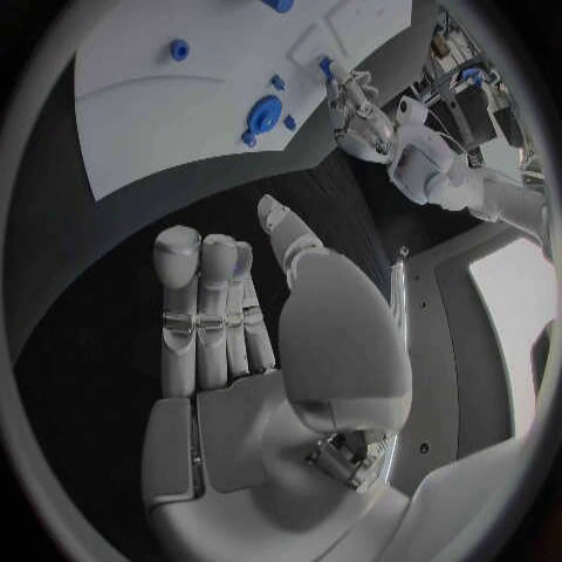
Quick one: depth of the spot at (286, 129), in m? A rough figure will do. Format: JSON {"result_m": 0.28}
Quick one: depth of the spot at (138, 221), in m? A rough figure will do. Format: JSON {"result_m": 0.20}
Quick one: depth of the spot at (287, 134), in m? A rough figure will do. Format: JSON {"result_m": 0.30}
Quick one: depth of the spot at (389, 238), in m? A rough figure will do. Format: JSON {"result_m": 2.11}
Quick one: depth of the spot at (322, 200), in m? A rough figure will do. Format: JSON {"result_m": 1.28}
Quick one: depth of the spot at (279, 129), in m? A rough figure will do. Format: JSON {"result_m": 0.26}
